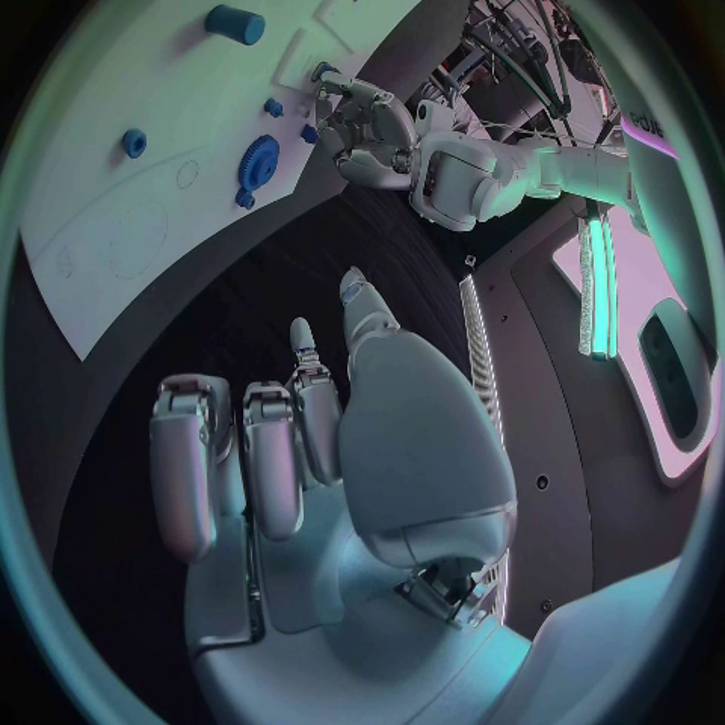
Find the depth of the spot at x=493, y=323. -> Around 1.86 m.
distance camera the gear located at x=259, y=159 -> Around 0.18 m.
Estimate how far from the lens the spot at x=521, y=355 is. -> Around 1.43 m.
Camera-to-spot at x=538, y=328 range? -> Around 1.37 m.
